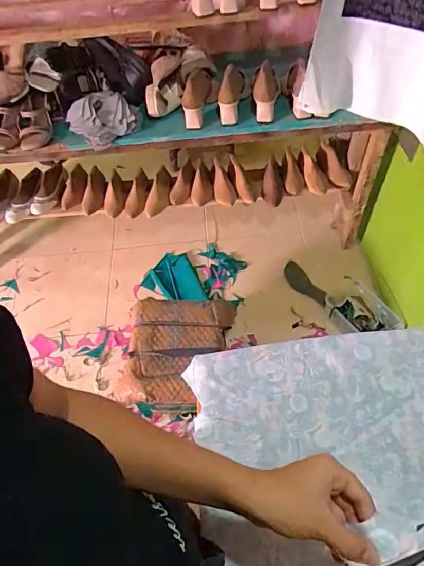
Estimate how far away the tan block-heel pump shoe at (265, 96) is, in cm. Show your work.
Edges: (265, 60), (265, 124)
True size across the line of sight ≈ 18.0 cm
Apparent size = 124 - 60 = 64 px
Focal length ≈ 410 px
Distance = focal length · true size / apparent size = 410 · 18.0 / 64 = 115.3 cm
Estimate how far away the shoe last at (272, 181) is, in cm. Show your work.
Edges: (272, 156), (272, 206)
True size across the line of sight ≈ 18.5 cm
Apparent size = 206 - 156 = 50 px
Distance = focal length · true size / apparent size = 410 · 18.5 / 50 = 151.7 cm
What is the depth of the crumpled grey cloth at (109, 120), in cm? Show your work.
Edges: (72, 131), (125, 99)
True size across the line of sight ≈ 17.7 cm
Apparent size = √((125 - 72)² + (131 - 99)²) = 62 px
Distance = focal length · true size / apparent size = 410 · 17.7 / 62 = 117.0 cm
